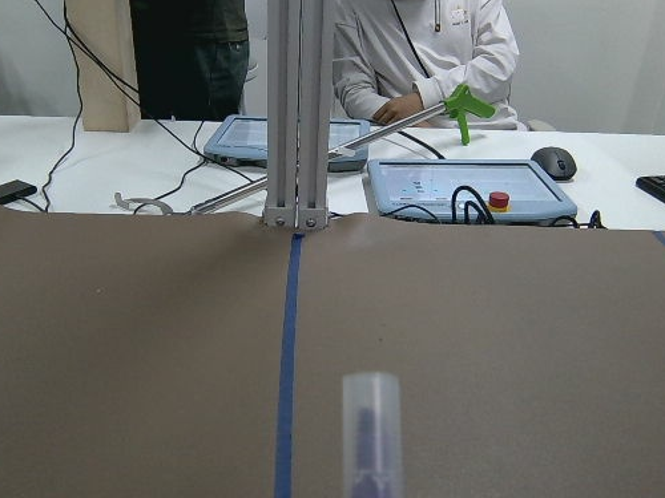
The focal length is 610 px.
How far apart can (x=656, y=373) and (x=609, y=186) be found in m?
0.68

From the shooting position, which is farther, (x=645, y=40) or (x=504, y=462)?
(x=645, y=40)

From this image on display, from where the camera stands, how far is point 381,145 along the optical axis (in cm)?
120.4

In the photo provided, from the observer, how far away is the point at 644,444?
0.41 metres

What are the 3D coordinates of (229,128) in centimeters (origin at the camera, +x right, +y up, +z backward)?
(-20.3, 23.9, -119.9)

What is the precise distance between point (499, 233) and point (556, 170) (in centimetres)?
48.7

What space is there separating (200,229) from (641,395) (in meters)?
0.43

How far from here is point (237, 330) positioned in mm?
499

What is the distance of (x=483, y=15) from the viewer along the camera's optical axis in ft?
5.28

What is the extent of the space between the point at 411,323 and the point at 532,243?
21.3 cm

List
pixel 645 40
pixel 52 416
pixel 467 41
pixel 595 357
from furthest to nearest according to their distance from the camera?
pixel 645 40, pixel 467 41, pixel 595 357, pixel 52 416

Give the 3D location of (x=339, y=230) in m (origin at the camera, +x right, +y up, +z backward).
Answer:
(0.008, 0.020, -0.660)

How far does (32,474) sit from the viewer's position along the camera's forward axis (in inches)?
14.38

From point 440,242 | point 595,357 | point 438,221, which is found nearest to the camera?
point 595,357

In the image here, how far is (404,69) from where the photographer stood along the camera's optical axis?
5.344ft

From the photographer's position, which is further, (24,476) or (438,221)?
(438,221)

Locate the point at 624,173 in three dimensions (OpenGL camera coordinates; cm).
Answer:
(54.0, 14.1, -114.0)

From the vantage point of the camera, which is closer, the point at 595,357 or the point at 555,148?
the point at 595,357

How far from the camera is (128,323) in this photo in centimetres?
50.0

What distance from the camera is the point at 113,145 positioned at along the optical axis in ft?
3.81

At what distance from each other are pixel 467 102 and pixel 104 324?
3.028 ft

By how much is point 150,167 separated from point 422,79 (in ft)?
2.79

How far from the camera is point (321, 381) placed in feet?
1.48
